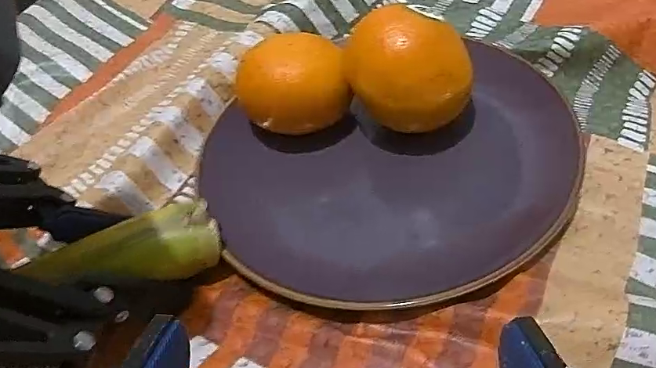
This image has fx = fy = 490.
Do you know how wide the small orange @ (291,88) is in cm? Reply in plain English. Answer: Approximately 5.7 cm.
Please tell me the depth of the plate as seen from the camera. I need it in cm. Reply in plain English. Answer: Roughly 22.5 cm from the viewpoint.
